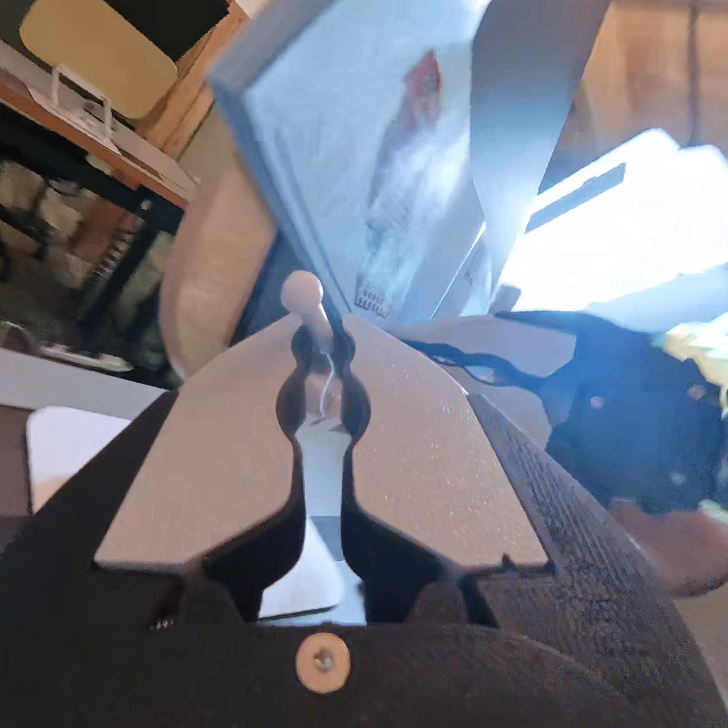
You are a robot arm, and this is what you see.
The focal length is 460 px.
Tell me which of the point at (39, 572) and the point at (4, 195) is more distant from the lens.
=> The point at (4, 195).
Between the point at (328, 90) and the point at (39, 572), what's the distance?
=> 140 mm.
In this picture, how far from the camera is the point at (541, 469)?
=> 82 mm.
